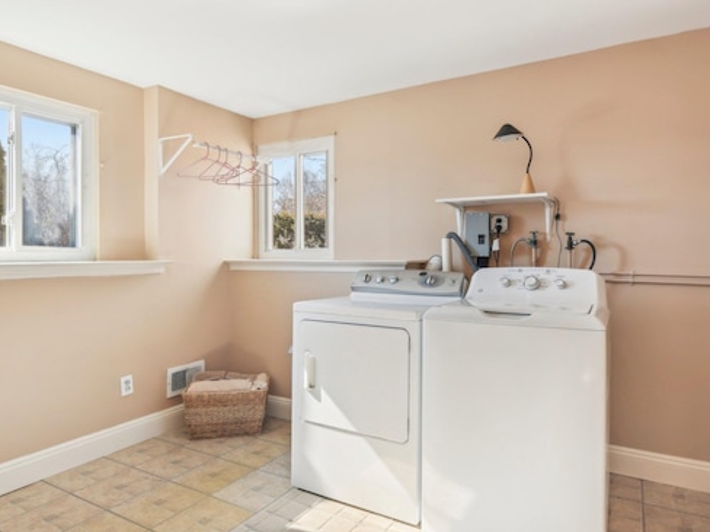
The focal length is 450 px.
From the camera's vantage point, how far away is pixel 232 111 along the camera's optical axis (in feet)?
11.2

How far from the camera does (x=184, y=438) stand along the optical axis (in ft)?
9.64

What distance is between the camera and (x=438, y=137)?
2.75 meters

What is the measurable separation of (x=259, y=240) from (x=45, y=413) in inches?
67.5

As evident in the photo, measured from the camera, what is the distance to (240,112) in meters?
3.45

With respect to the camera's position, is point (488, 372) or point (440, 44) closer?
point (488, 372)

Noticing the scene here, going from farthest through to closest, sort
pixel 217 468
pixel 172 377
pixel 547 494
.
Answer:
pixel 172 377, pixel 217 468, pixel 547 494

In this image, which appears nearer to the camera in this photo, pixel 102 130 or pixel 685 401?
pixel 685 401

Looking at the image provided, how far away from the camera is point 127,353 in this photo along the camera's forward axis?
2.83 m

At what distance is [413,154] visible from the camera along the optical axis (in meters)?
2.83

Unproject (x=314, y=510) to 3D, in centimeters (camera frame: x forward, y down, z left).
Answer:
(209, 110, 17)

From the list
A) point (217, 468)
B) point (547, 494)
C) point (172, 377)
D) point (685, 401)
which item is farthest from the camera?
point (172, 377)

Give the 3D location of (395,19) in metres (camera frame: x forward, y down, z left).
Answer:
(2.03, -1.14, -0.19)

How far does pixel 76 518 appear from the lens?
6.87ft

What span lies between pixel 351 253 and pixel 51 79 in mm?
1953

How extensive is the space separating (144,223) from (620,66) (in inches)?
115

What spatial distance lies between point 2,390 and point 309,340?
1.50m

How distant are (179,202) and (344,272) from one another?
1193mm

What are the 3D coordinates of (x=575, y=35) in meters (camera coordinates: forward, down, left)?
(2.11, -1.14, -1.09)

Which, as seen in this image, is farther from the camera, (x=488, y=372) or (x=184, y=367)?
(x=184, y=367)

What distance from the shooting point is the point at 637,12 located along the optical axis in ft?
6.17

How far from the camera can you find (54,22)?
7.00 ft

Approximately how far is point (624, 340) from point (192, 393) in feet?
8.13
